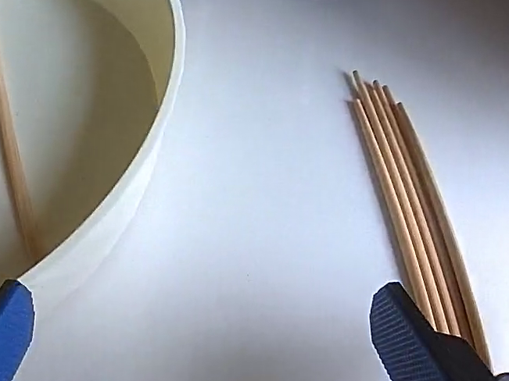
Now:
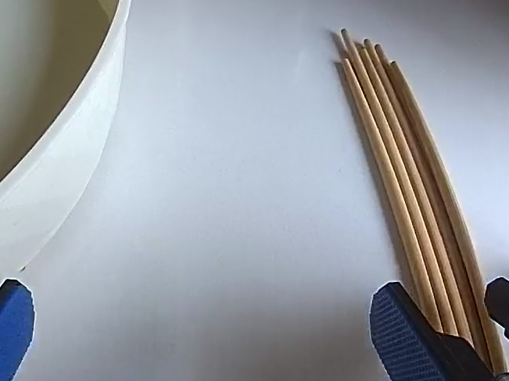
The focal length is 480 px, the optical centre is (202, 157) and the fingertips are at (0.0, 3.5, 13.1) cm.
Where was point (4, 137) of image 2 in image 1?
[55, 169]
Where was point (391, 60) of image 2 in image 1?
[397, 101]
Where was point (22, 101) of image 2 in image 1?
[70, 134]
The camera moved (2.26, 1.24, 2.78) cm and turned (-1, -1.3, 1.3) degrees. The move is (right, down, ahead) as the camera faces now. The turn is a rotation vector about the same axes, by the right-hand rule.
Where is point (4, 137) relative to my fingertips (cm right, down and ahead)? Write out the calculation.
Match in image 1: (55, 169)
Lens distortion: too large to triangulate
Depth by eye ≈ 20.5 cm
Right of the camera ≈ -9.0 cm
Down from the camera ≈ -0.9 cm
Offset = (right, down, depth) − fingertips = (-9.0, -0.9, 20.5) − (0.0, 3.5, 13.1) = (-9.0, -4.4, 7.4) cm
Would the fingertips close on that exact spot? no
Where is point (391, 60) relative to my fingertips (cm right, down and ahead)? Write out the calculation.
Match in image 1: (397, 101)
Lens distortion: too large to triangulate
Depth by eye ≈ 26.1 cm
Right of the camera ≈ 11.0 cm
Down from the camera ≈ -5.6 cm
Offset = (right, down, depth) − fingertips = (11.0, -5.6, 26.1) − (0.0, 3.5, 13.1) = (11.0, -9.1, 13.0) cm
Would the fingertips close on that exact spot? no
